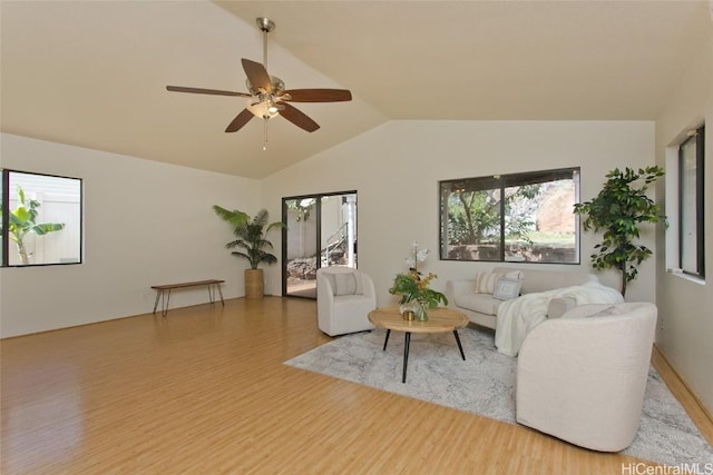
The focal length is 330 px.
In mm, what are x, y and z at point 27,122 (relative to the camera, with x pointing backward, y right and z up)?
(-4070, -4061, 1415)

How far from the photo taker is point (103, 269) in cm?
521

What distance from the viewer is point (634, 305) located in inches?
82.3

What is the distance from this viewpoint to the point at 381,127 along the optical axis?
19.9 ft

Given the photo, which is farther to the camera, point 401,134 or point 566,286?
point 401,134

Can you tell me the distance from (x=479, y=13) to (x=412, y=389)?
2.97 m

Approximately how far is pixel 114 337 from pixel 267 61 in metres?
4.04

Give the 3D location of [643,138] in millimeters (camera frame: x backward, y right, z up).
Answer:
(-4137, 3596, 1243)

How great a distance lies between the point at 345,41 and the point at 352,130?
2956 mm

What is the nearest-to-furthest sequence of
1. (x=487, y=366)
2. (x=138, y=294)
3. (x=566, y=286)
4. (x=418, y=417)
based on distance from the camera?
(x=418, y=417) → (x=487, y=366) → (x=566, y=286) → (x=138, y=294)

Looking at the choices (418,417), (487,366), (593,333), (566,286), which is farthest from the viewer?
(566,286)

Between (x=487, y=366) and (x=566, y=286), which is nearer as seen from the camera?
(x=487, y=366)

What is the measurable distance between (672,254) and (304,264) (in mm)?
5872

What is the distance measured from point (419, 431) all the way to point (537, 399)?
0.79 meters

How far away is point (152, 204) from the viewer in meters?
5.82

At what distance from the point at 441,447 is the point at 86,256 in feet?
18.4

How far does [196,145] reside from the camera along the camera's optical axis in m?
5.40

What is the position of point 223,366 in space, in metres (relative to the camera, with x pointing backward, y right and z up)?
(-3.36, -1.36, -1.32)

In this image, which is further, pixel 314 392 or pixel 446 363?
pixel 446 363

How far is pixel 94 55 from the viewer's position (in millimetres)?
3100

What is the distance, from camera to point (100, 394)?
2779mm

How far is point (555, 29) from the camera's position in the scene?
2463 millimetres

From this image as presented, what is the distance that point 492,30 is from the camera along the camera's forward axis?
258 cm
